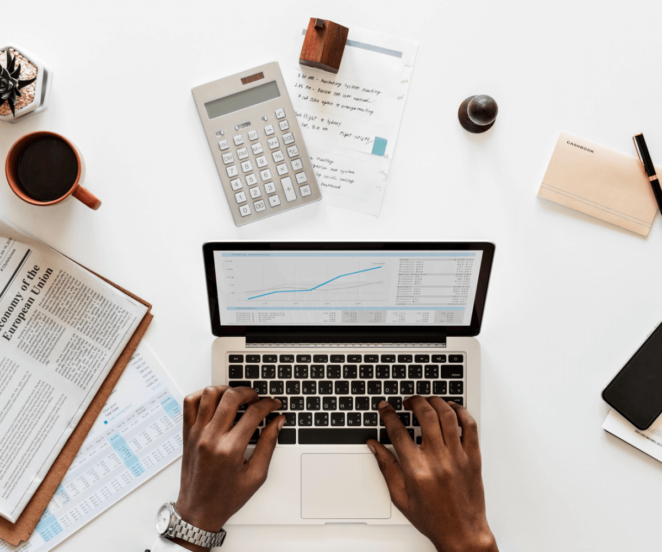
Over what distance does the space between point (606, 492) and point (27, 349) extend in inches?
39.3

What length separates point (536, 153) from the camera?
0.77 m

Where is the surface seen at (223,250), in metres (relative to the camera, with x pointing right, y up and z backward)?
(-0.15, 0.04, -0.65)

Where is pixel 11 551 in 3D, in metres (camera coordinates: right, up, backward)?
(-0.52, -0.45, -0.76)

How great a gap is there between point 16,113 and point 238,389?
55cm

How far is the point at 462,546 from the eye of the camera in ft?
2.29

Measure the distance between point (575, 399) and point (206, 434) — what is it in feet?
2.01

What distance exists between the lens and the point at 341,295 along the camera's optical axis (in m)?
0.70

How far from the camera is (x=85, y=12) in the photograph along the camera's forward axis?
756mm

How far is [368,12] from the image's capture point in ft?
2.48

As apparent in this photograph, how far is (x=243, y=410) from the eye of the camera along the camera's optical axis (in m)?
0.72

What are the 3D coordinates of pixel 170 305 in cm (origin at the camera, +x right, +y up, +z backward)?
(-27, -5, -78)

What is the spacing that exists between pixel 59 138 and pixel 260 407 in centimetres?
52

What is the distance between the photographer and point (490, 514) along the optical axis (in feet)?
2.54

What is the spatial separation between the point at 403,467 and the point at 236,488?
253mm

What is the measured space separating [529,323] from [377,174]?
1.18ft

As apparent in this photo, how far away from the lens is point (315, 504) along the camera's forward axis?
28.8 inches

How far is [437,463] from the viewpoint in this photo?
27.5 inches
